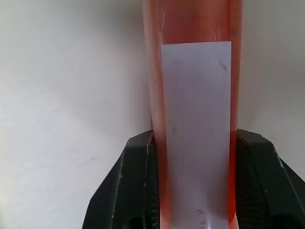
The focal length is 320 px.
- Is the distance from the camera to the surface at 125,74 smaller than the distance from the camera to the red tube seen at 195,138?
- no
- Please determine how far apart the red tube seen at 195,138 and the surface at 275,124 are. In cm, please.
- 3.7 centimetres
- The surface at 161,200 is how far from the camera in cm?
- 9.5 centimetres
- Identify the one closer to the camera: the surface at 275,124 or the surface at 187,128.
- the surface at 187,128
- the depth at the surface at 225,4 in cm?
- 7.3 centimetres
